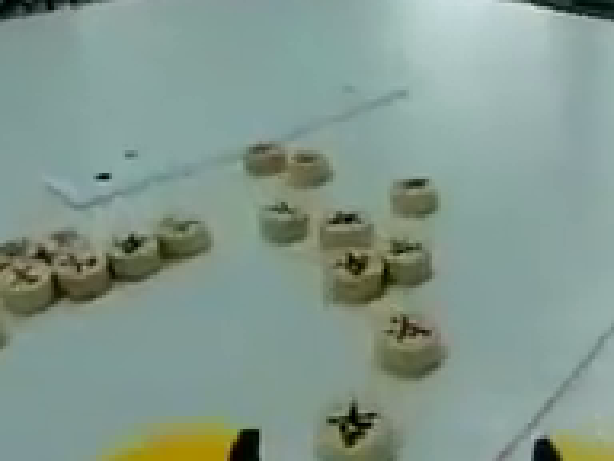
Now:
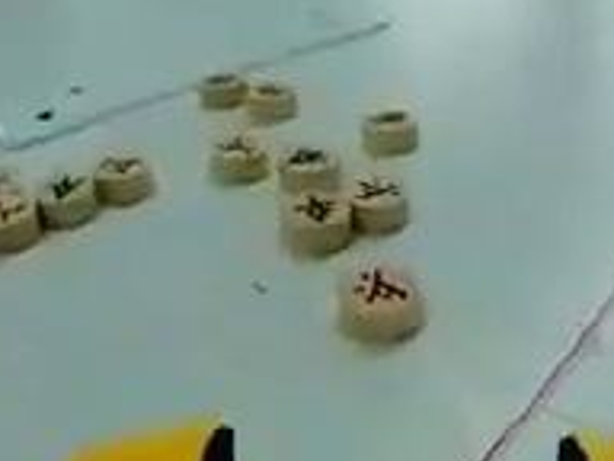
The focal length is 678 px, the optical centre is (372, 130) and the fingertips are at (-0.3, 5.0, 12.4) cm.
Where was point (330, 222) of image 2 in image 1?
[366, 275]
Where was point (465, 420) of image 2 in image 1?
[476, 437]
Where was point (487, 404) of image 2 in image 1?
[495, 424]
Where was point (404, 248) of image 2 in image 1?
[428, 296]
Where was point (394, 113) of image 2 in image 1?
[418, 179]
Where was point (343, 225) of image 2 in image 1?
[377, 278]
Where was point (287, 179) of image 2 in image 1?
[327, 237]
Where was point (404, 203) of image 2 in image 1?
[428, 258]
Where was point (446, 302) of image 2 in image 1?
[462, 341]
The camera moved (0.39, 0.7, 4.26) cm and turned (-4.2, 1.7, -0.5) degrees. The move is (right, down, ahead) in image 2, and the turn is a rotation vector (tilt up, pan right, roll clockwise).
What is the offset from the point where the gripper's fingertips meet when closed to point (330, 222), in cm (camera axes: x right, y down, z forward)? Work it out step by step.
In image 1: (366, 275)
Lens distortion: small
Without the rotation = (366, 275) rotated by (4.2, -1.7, 0.5) degrees = (345, 224)
Shift in x = 345 - 330 = 15 px
Pixels from centre = 345 - 372 = -27 px
Depth = (focal length * move right - pixels from centre * move ahead) / shift = (678 * 0.39 - (-27) * 4.26) / 15 = (264.42 - (-115.02)) / 15 = 379.44 / 15 = 25.3 cm
Right of the camera = (x - centre x) * depth / focal length = (330 - 372) * 25.3 / 678 = -1.6 cm
Down from the camera = (y - centre y) * depth / focal length = (222 - 130) * 25.3 / 678 = 3.4 cm
Offset = (right, down, depth) - fingertips = (-1.6, 3.4, 25.3) - (-0.3, 5.0, 12.4) = (-1.3, -1.6, 12.9) cm
Would the fingertips close on that exact spot? no
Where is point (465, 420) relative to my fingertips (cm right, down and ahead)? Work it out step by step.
In image 1: (476, 437)
Lens distortion: too large to triangulate
Depth by eye ≈ 17.5 cm
Right of the camera ≈ 2.6 cm
Down from the camera ≈ 8.0 cm
Offset = (right, down, depth) - fingertips = (2.6, 8.0, 17.5) - (-0.3, 5.0, 12.4) = (2.9, 3.0, 5.1) cm
Would the fingertips close on that exact spot? no
